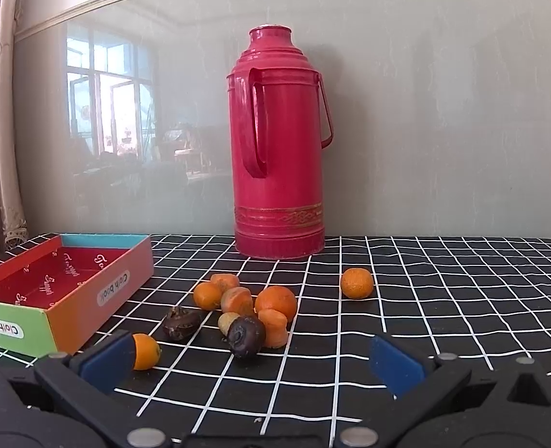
### Taking depth into account, what's the distance between pixel [483, 49] and pixel [261, 427] (cm)? Roughly is fine. Number only.
70

### distance camera pixel [532, 161]
Report lengths in cm. Roughly is fine. Number only.
57

### What's the distance to pixel [174, 378] from the camera position (cm)? Roughly is fine. Number only.
26

### Tell me how far into the scene pixel [160, 360] sits, measured from the camera. Report lengths in cm. Roughly is fine. Number only.
29

### Not the pixel distance, the real one: how far is pixel [174, 378] from pixel [160, 360] (cm)? Roughly is fine. Number only.
3

